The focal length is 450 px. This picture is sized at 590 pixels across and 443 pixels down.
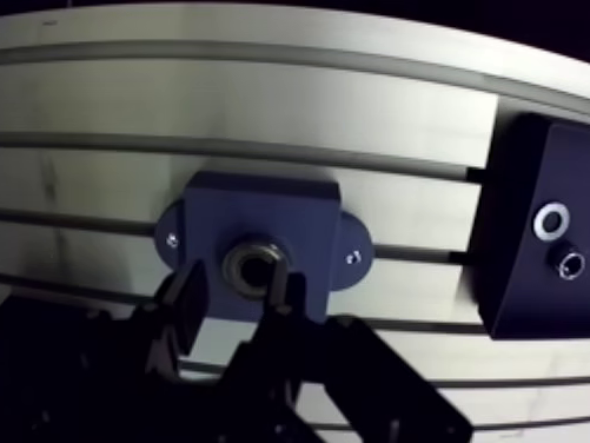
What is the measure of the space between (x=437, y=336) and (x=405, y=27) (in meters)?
0.18

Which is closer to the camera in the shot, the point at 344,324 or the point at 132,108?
the point at 344,324

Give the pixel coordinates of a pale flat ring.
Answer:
[550,220]

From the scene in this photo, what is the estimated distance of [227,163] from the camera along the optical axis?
0.23m

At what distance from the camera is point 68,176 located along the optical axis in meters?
0.24

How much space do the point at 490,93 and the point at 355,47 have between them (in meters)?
0.07

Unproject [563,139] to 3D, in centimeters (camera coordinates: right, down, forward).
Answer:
(14.4, -4.5, 20.9)

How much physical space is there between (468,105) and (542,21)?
0.207ft

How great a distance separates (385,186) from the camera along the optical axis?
0.23 meters

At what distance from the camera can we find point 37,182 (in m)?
0.24

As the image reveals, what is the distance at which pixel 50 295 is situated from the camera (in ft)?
0.90

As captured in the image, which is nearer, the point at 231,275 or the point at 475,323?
the point at 231,275

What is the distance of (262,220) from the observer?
0.707ft

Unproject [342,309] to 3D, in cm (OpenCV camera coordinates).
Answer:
(2.8, 5.2, 26.3)

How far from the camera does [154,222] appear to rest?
246 mm

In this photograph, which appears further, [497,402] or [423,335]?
[497,402]

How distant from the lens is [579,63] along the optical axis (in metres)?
0.20

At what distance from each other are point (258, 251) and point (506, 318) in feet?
0.51
